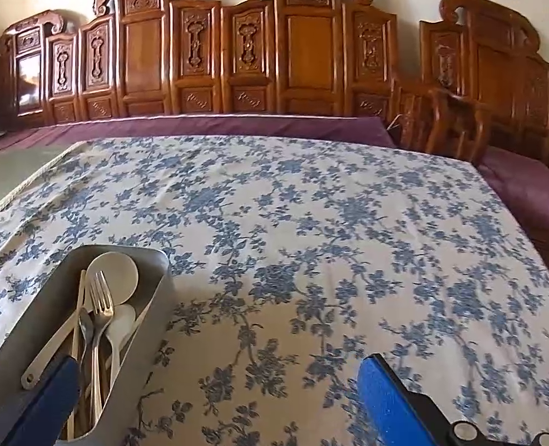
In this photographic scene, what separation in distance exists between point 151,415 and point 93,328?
0.10 m

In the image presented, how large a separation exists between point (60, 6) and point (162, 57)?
70.5 centimetres

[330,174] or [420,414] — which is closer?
[420,414]

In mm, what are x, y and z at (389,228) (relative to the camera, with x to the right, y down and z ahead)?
(164, 4, 473)

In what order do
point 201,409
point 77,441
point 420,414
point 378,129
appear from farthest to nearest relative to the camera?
point 378,129 → point 201,409 → point 77,441 → point 420,414

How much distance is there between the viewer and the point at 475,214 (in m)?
0.53

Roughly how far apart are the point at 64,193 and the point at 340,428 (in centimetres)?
57.6

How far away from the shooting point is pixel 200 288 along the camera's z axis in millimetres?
360

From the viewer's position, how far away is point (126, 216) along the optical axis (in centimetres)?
47.3

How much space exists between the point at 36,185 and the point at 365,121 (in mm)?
1112

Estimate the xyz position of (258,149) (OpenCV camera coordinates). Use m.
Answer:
(-0.031, -0.151, 0.698)

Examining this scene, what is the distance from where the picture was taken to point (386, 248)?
43.3 cm

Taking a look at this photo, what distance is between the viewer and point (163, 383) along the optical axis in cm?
25.9

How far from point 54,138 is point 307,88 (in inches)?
42.19

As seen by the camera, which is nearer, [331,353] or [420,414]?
[420,414]

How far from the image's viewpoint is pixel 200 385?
0.857 feet

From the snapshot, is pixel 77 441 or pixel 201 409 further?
pixel 201 409

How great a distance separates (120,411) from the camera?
205 mm

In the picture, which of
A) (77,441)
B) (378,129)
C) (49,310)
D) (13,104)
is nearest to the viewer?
(77,441)

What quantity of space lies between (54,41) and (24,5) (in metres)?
0.38

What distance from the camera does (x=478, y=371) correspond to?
0.28m

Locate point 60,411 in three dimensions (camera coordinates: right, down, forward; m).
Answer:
(-0.065, 0.057, 0.079)

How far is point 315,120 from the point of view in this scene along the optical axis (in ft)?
4.09
